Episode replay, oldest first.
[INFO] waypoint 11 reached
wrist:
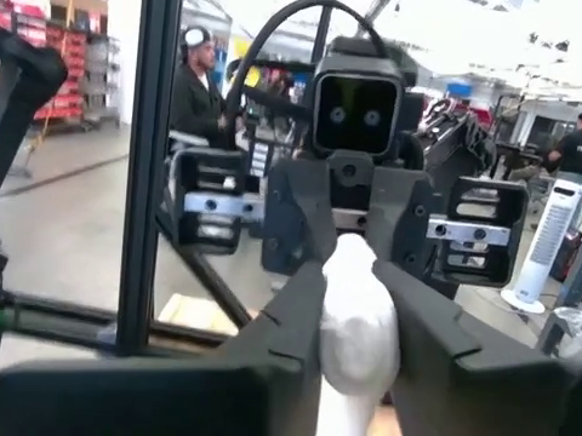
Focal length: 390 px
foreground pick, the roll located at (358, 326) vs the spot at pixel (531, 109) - The roll located at (358, 326).
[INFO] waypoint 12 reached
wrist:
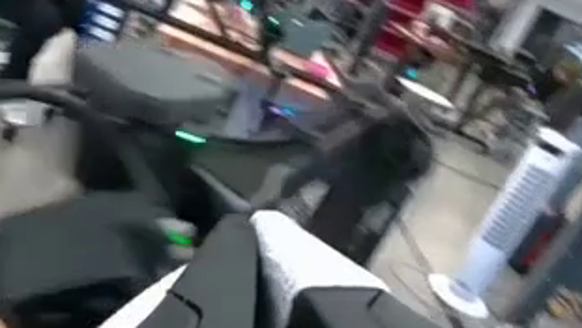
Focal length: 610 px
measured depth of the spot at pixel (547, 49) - 505 cm.
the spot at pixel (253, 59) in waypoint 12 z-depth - 200 cm.
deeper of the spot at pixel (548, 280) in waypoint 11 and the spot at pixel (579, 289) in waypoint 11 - The spot at pixel (548, 280) in waypoint 11.
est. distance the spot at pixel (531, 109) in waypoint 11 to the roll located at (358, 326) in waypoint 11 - 542 cm.
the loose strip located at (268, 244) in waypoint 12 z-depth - 9 cm.
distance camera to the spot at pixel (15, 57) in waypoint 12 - 232 cm.
